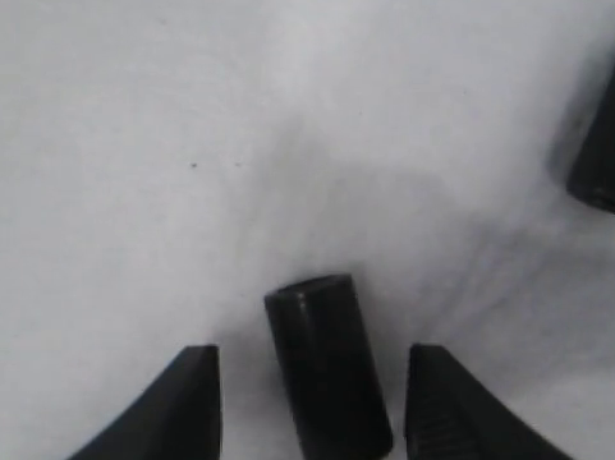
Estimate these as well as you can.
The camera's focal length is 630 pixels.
The point at 79,403 appears at a camera distance of 128 millimetres.
Seen from the camera, the point at 169,22 lies at a depth of 125 millimetres.
The depth at the point at 304,139 is 126 millimetres.
Measured from the camera, the black sleeve at pixel 329,372 is 117 millimetres away.
The real-world distance between the point at 104,196 and the black sleeve at pixel 329,372 is approximately 56 millimetres.
In this image, the depth of the point at 271,408 is roughly 128 millimetres.
